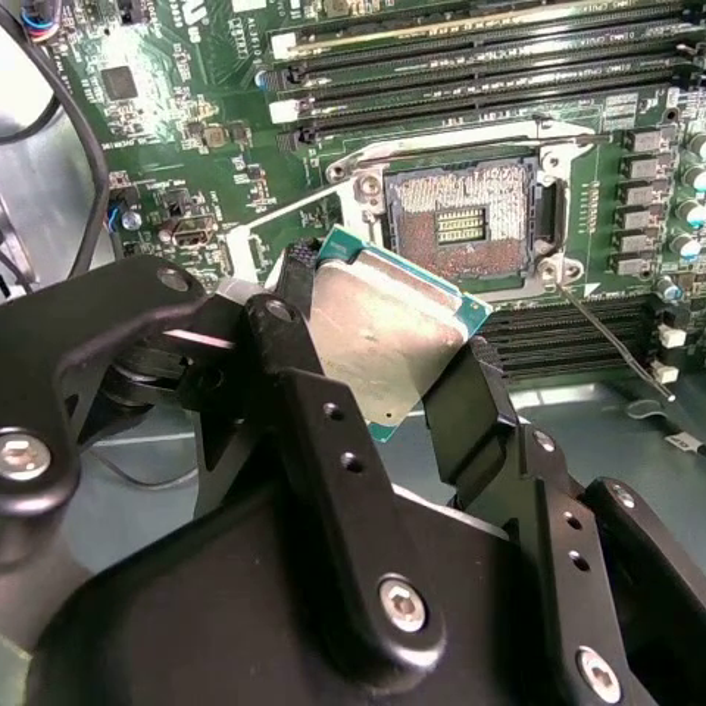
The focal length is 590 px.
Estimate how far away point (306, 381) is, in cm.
9.5
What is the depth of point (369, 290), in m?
0.14
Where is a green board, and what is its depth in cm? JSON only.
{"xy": [169, 103], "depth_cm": 21.6}
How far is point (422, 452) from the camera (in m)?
0.27
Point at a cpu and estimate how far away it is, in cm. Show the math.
Position in the image: (389, 315)
Opposite edges: (315, 276), (437, 375)
Size in the image = sqrt((437 - 315)**2 + (375 - 276)**2) = 157 px
Physical size ~ 4.1 cm
Depth = focal length * physical size / size in the image = 590 * 4.1 / 157 = 15.4 cm
